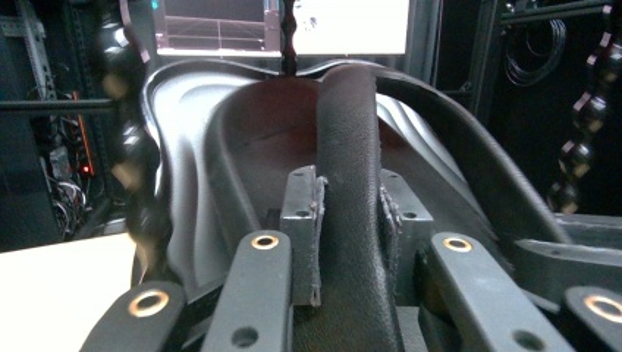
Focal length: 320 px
Compare point (531,50) with point (364,299): which one is closer to the camera? Tell me briefly.
Point (364,299).
Compare point (0,106) with point (371,178): which one is closer to the camera? Tell me briefly.
Point (371,178).
Compare point (549,46) with point (446,82): which one is closer to the camera? Tell me briefly.
Point (549,46).
Depth estimate for point (135,188), please. Answer in a sentence.
It's roughly 10.7 centimeters from the lens.
Estimate, in the real 3D scene, the distance from point (531,50) to point (371,178). Tell me briefly.
Best guess: 148.5 centimeters.
What is the distance between point (446,82) and point (549,46), measured point to point? Tell me briefly.
Around 39.9 centimeters, point to point.
